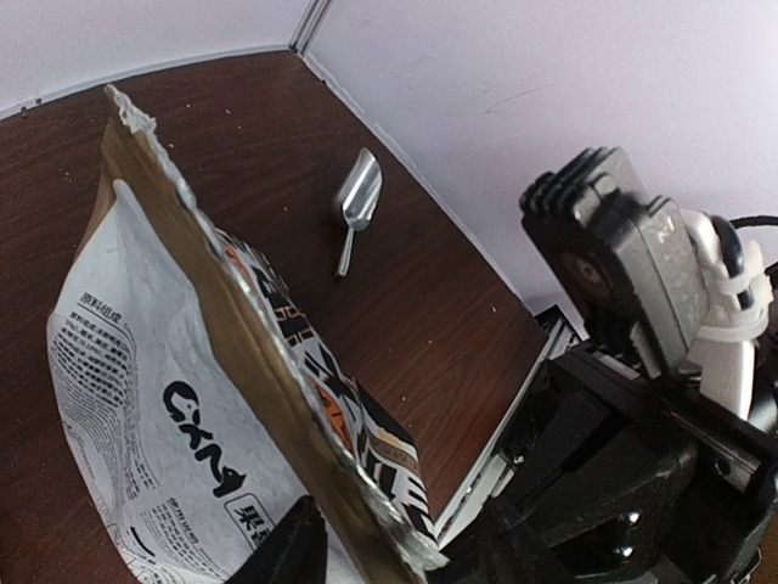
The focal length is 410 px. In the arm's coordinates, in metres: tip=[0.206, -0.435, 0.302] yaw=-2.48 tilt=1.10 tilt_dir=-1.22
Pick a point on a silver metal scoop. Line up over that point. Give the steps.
Silver metal scoop: pixel (358, 195)
Going straight down, the gripper lands at: (400, 517)
Error right in the image ~ 0.067 m, after correcting for the viewing angle (in raw pixels, the point is left of the landing spot)
Error up in the image ~ 0.375 m
Image right, in the arm's axes = (cos(yaw), sin(yaw)) = (cos(-2.48), sin(-2.48)) = (-0.789, -0.614)
Image up, in the arm's axes = (-sin(yaw), cos(yaw)) = (0.614, -0.789)
Move = error right * image right + error up * image up = 0.067 * (-0.789, -0.614) + 0.375 * (0.614, -0.789) = (0.177, -0.337) m
New position = tip + move = (0.206, -0.435) + (0.177, -0.337) = (0.383, -0.772) m
Length of the move = sqrt(0.177**2 + (-0.337)**2) = 0.381 m
Lined up to begin with (within 0.02 m)? 0.381 >= 0.02, so no
